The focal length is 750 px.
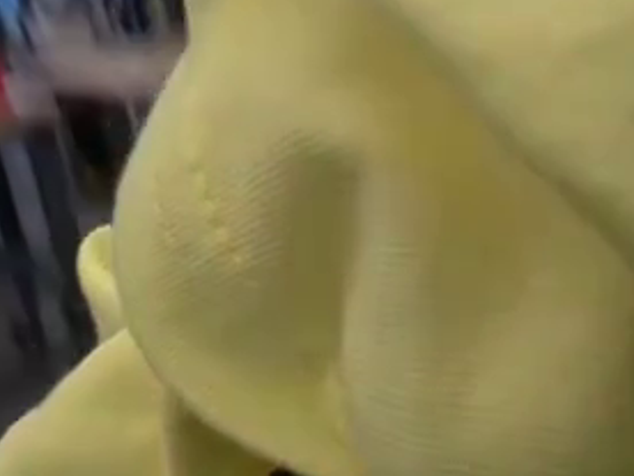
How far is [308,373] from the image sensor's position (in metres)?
0.09

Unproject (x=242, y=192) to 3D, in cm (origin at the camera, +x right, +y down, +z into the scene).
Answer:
(-0.8, -0.5, 8.3)

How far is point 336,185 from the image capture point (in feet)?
0.27

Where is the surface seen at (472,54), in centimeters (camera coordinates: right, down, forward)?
(1.6, -1.9, 7.8)

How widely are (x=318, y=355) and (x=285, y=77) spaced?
31mm

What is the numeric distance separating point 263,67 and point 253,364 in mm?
33

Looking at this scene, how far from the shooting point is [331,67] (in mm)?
82

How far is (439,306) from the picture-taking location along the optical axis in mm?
79

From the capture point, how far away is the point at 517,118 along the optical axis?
7.7cm

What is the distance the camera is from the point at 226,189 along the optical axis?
0.08 meters

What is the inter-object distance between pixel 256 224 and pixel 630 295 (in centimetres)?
4.1

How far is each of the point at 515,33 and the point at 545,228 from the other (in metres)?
0.02

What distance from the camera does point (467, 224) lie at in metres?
0.08

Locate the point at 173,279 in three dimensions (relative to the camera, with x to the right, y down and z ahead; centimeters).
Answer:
(-1.6, 0.5, 8.5)

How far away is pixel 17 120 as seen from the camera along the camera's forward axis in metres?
1.79

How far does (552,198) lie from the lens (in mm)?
79

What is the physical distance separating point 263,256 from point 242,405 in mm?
18

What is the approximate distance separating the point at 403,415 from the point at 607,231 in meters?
0.03
